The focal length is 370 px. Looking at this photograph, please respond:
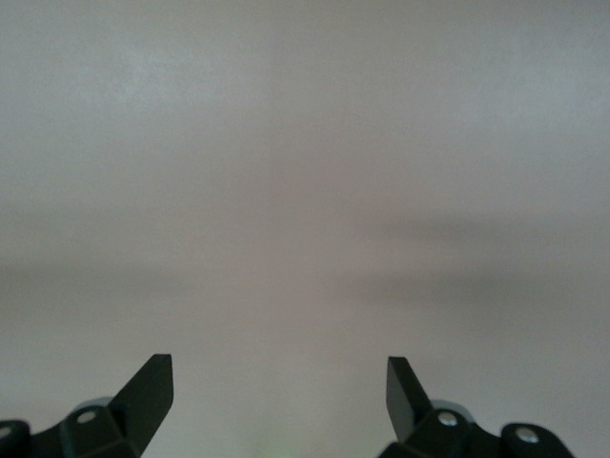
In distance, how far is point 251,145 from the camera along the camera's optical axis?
47.7cm

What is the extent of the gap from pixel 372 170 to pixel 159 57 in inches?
11.83

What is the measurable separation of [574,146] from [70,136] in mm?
652

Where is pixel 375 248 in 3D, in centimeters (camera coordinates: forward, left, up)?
(50.8, -9.3, -2.5)

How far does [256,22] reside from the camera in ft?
1.444

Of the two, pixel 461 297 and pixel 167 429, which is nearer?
pixel 461 297

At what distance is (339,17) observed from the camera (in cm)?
43.7

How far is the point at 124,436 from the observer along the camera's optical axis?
0.112 meters

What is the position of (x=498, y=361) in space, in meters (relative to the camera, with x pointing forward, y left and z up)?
(0.545, -0.284, -0.194)

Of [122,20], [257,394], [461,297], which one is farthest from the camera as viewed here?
[257,394]

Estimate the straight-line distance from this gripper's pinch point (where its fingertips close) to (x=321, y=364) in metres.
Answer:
0.416

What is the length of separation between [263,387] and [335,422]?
5.05 inches

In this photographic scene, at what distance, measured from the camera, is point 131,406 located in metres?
0.115

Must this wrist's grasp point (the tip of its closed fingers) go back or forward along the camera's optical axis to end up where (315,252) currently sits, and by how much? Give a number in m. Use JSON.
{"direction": "forward", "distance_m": 0.347}

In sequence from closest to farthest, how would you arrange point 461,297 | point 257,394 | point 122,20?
point 122,20
point 461,297
point 257,394

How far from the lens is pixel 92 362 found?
559 mm

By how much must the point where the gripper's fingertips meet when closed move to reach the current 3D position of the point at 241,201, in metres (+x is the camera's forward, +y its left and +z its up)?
(0.332, 0.077, 0.098)

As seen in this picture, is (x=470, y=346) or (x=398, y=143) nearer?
(x=398, y=143)

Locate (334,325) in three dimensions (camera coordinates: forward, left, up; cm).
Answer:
(53.8, -3.9, -13.9)

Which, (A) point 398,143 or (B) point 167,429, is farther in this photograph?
(B) point 167,429

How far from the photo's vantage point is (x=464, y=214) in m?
0.493

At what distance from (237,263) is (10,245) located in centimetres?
32.3

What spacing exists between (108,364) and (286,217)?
1.179 feet

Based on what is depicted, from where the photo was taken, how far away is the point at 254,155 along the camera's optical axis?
0.480 m

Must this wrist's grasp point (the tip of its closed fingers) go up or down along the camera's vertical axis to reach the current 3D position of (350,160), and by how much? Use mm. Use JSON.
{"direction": "up", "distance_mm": 150}

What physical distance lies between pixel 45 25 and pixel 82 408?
0.517 m

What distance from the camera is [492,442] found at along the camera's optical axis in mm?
101
